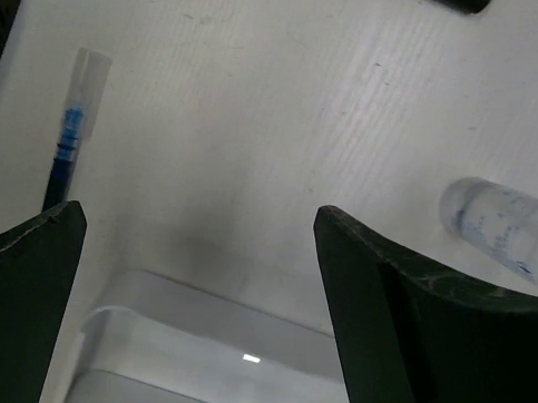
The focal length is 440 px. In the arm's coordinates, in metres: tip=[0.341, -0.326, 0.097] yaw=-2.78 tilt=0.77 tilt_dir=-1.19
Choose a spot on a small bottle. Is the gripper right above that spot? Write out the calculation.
Small bottle: at (527, 233)
Spot straight below the gripper: (207, 180)
Gap right in the picture: about 0.122 m
Gap up in the picture: about -0.010 m
Picture right, in the arm's axes = (cos(yaw), sin(yaw)) = (cos(-2.78), sin(-2.78)) = (-0.935, -0.354)
Picture up, in the arm's axes = (-sin(yaw), cos(yaw)) = (0.354, -0.935)
Move = gap right * picture right + gap up * picture up = 0.122 * (-0.935, -0.354) + (-0.010) * (0.354, -0.935) = (-0.118, -0.034) m
Goal = tip + move = (0.341, -0.326) + (-0.118, -0.034) = (0.223, -0.360) m
Length of the move = sqrt((-0.118)^2 + (-0.034)^2) = 0.123 m
Lined up (within 0.02 m)? 0.123 >= 0.02, so no
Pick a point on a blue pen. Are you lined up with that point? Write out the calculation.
Blue pen: at (91, 69)
Spot straight below the gripper: (207, 180)
Gap right in the picture: about -0.058 m
Gap up in the picture: about 0.056 m
Picture right, in the arm's axes = (cos(yaw), sin(yaw)) = (cos(-2.78), sin(-2.78)) = (-0.935, -0.354)
Picture up, in the arm's axes = (-sin(yaw), cos(yaw)) = (0.354, -0.935)
Move = gap right * picture right + gap up * picture up = -0.058 * (-0.935, -0.354) + 0.056 * (0.354, -0.935) = (0.074, -0.032) m
Goal = tip + move = (0.341, -0.326) + (0.074, -0.032) = (0.415, -0.358) m
Length of the move = sqrt(0.074^2 + (-0.032)^2) = 0.081 m
Lined up (within 0.02 m)? 0.081 >= 0.02, so no
